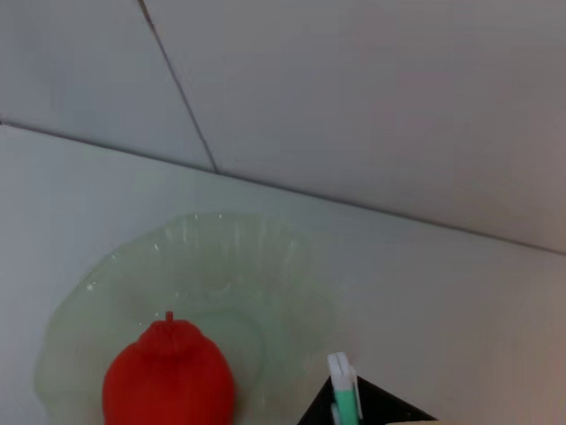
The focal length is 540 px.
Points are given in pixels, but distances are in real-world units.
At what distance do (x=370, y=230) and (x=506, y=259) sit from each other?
11.2 cm

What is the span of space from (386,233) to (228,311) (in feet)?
0.493

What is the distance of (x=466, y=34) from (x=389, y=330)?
209mm

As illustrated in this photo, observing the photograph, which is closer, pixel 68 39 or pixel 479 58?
pixel 479 58

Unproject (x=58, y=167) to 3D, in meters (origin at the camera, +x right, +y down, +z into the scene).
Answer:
(-0.271, -0.055, 0.668)

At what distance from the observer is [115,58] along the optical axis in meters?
0.533

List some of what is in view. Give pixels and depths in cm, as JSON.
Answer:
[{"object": "plate", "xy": [218, 257], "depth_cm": 45.5}]

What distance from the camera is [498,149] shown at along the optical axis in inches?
14.77

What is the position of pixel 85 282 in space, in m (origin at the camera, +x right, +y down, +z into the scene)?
(-0.158, 0.056, 0.440)

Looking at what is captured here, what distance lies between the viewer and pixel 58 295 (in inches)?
20.07

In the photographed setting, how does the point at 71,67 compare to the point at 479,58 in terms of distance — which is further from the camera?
the point at 71,67

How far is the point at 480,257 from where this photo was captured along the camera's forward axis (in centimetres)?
42.9

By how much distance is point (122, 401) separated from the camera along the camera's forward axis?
346mm

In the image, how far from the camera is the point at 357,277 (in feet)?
1.455

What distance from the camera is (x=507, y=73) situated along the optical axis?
1.081 ft

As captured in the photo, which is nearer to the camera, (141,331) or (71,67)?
(141,331)

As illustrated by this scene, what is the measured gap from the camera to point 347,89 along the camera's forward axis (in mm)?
405

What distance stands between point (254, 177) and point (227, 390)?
25.9 centimetres
